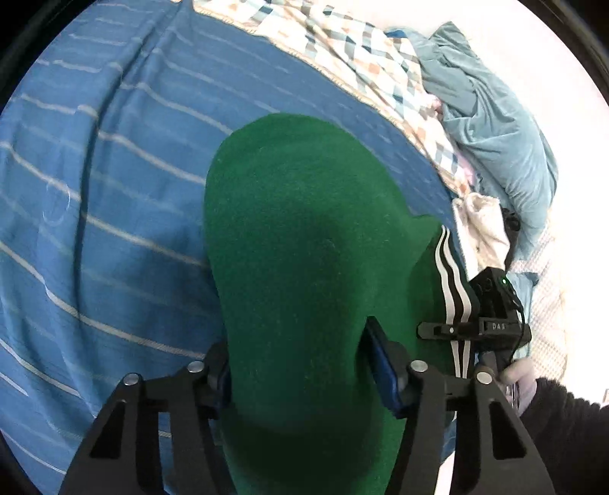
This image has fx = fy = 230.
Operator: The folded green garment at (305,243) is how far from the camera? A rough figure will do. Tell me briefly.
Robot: Roughly 0.09 m.
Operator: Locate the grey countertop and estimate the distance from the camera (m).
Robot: This image doesn't seem to have a grey countertop in it.
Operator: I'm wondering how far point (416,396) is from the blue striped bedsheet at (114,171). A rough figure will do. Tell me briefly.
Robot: Estimated: 0.23 m.
